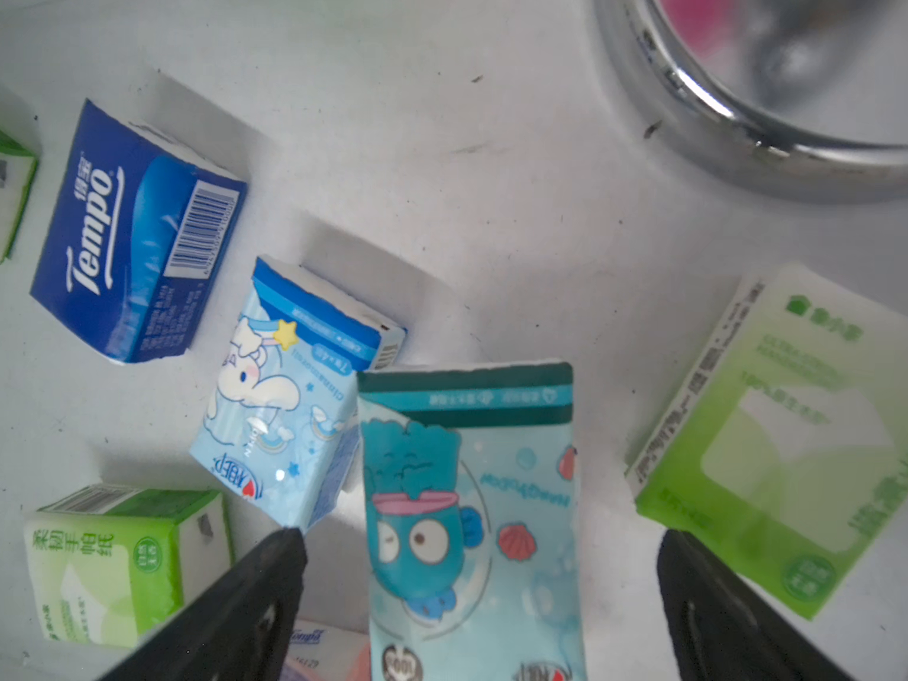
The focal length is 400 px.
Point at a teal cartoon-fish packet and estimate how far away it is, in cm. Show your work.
Pixel: (468, 494)
Edge pixels: (365, 530), (576, 521)
Apparent size = √((576 − 365)² + (530 − 521)²) = 211 px
True size ≈ 4.9 cm
Depth = focal length × true size / apparent size = 400 × 4.9 / 211 = 9.3 cm
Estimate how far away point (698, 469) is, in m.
0.106
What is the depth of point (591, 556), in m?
0.140
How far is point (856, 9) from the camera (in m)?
0.112
